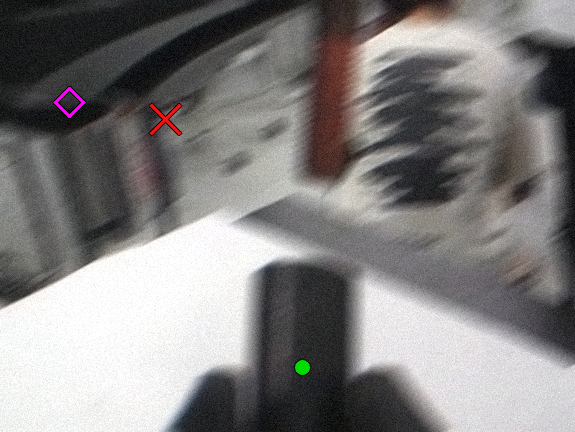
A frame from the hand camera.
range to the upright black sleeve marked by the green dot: 0.11 m
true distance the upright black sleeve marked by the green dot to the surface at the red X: 3.09 m
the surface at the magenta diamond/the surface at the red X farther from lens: the surface at the red X
